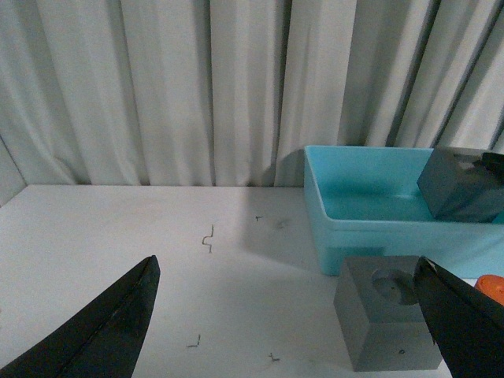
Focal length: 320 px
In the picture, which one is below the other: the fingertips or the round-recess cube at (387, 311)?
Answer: the round-recess cube at (387, 311)
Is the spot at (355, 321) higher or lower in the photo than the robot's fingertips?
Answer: lower
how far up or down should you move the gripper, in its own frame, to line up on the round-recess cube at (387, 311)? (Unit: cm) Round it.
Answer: down by 18 centimeters
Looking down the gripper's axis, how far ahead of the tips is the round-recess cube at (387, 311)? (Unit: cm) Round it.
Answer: 12 centimeters
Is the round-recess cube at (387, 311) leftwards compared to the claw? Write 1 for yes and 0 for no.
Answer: 0
